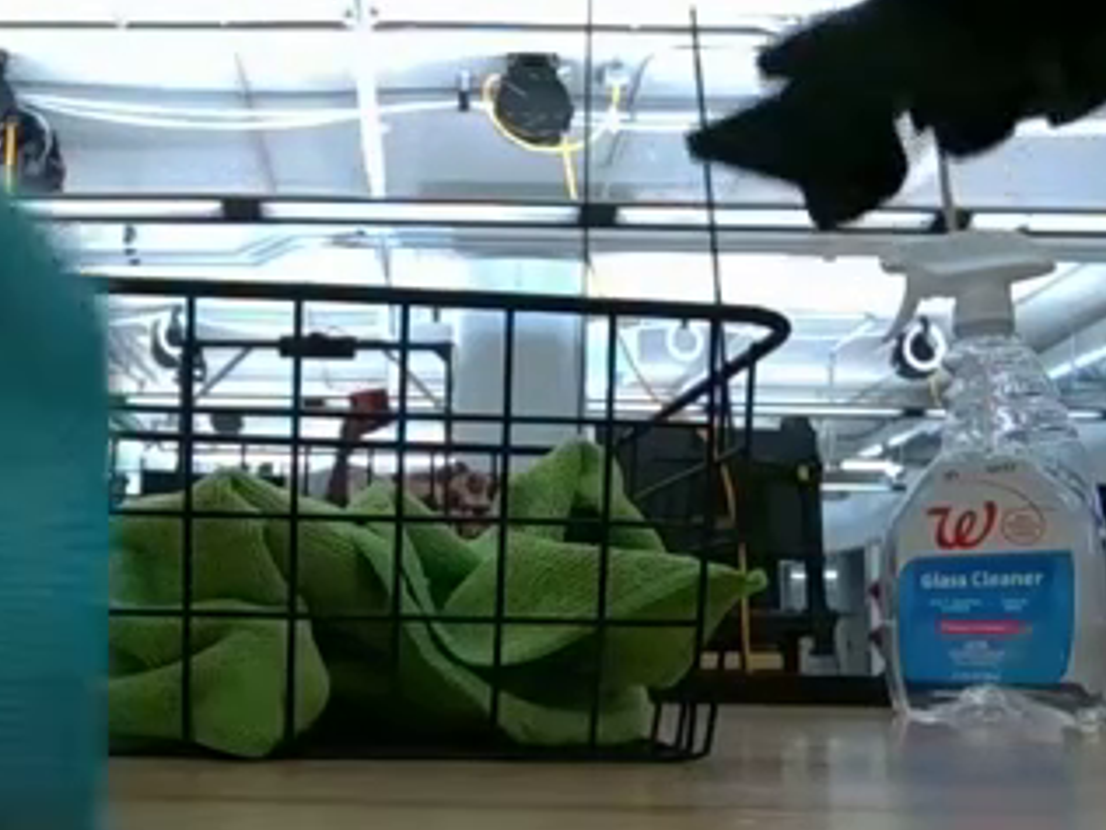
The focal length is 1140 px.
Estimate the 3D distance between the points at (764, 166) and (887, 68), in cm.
7.1
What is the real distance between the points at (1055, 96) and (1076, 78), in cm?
1.7
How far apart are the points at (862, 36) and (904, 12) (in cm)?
1.5
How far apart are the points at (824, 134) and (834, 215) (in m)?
0.048
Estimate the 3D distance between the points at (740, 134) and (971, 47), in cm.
8.6
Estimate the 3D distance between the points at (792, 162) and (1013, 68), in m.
0.089
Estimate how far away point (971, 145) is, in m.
0.407
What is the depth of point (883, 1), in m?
0.346
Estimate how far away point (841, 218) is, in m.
0.459
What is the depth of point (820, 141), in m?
0.422
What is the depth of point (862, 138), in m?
0.430
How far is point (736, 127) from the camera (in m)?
0.414
